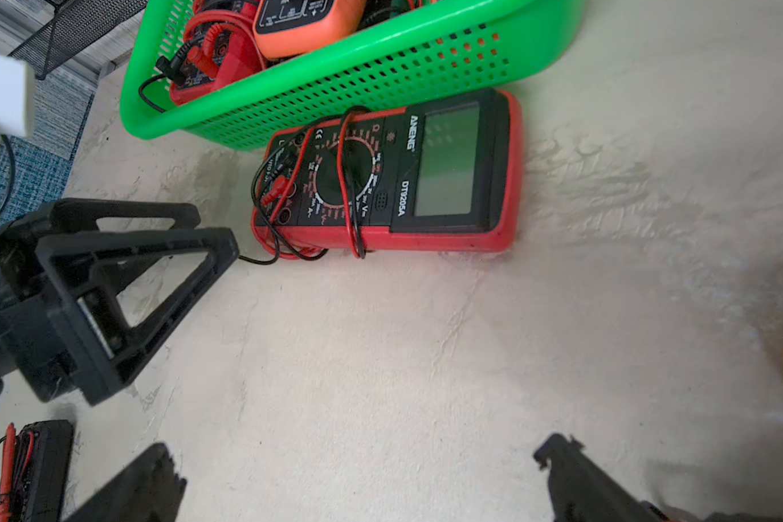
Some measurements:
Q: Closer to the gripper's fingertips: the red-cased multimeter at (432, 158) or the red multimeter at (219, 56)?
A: red-cased multimeter
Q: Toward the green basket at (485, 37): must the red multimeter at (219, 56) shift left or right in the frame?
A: right
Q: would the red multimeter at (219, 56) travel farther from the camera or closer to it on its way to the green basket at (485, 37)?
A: closer
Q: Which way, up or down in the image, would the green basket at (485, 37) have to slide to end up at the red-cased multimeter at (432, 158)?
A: down
